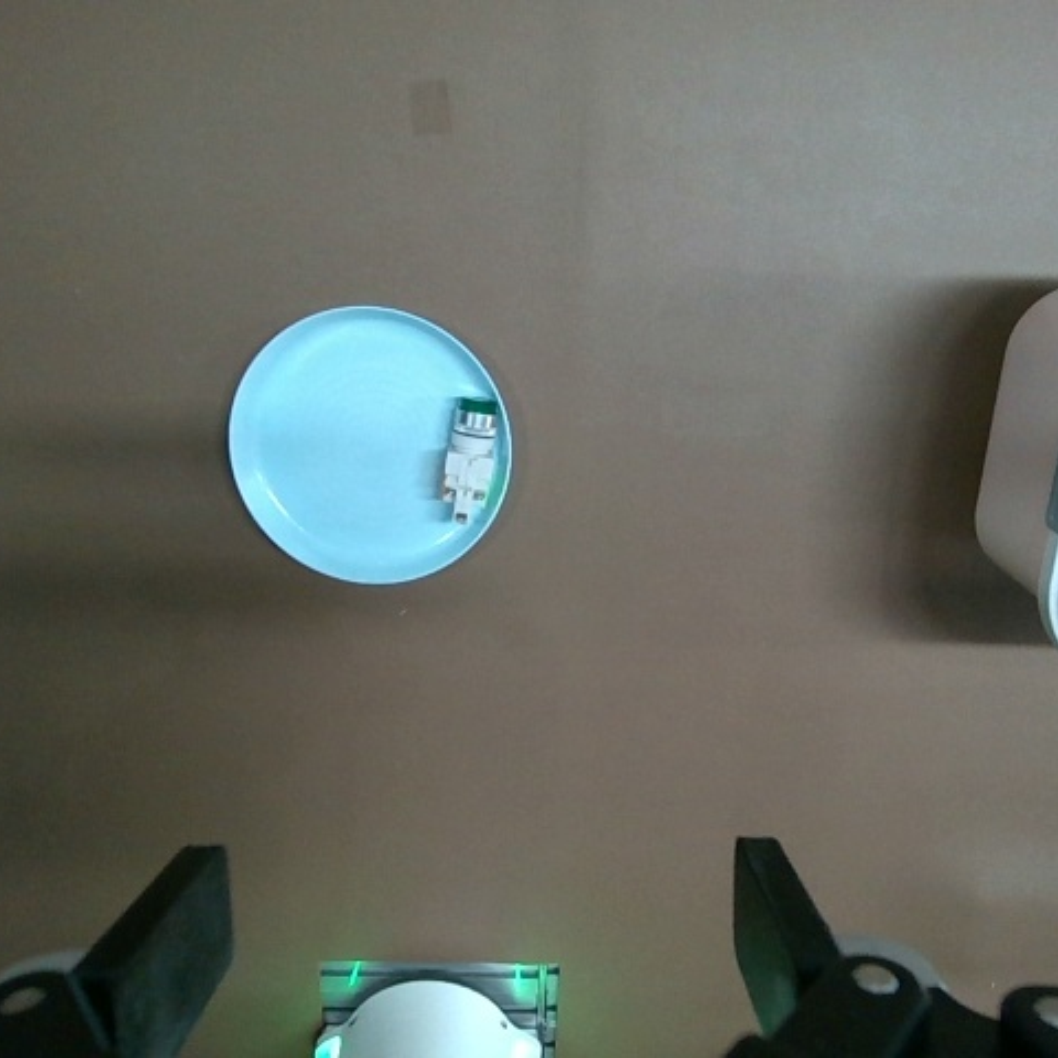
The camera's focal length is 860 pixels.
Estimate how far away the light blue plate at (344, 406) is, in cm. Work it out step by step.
Actual size ≈ 18.5 cm
Opposite edges: (230, 445), (510, 445)
Size in pixels = 510 − 230 = 280 px
Depth = focal length × actual size / size in pixels = 860 × 18.5 / 280 = 56.8 cm
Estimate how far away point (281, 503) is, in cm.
58.2
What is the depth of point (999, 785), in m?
0.663
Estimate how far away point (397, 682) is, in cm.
62.9
